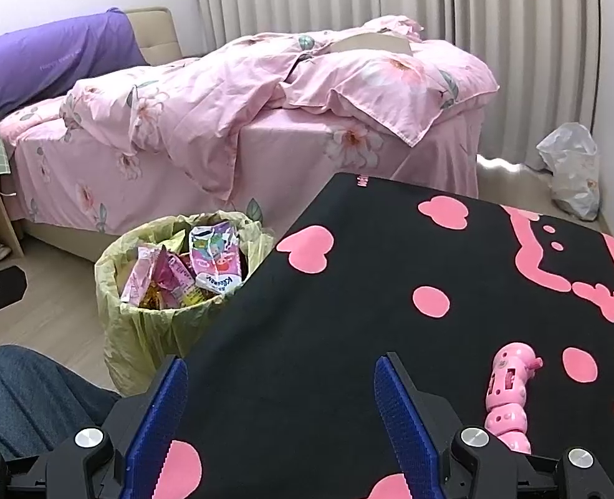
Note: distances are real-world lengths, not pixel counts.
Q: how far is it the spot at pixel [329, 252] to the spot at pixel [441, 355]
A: About 17.4 centimetres.
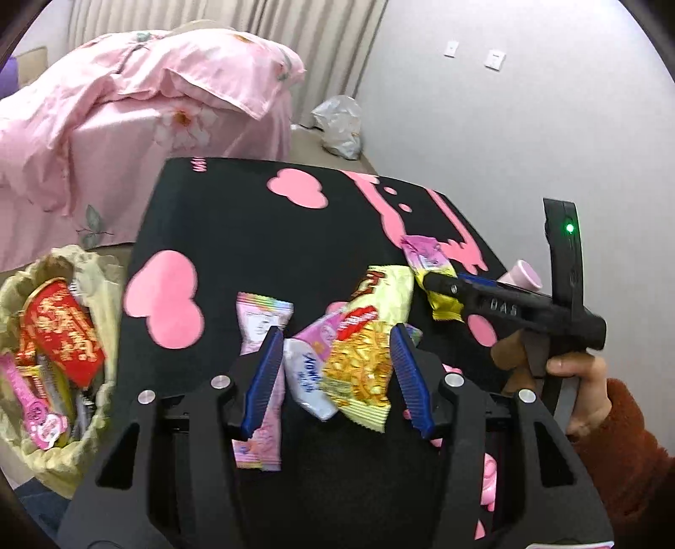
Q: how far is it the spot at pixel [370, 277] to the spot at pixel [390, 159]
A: About 139.0 centimetres.
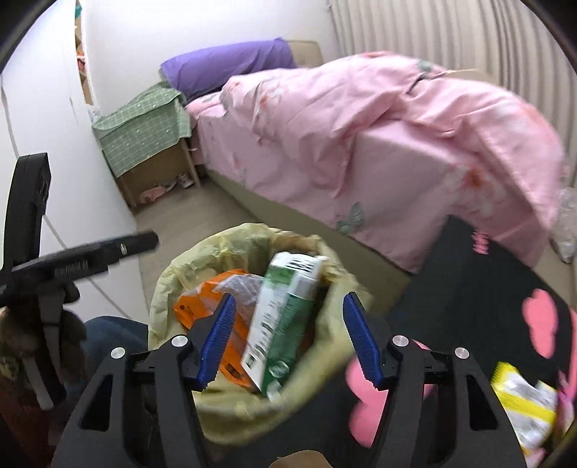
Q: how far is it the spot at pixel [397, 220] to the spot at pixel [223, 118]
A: About 82.5 centimetres.
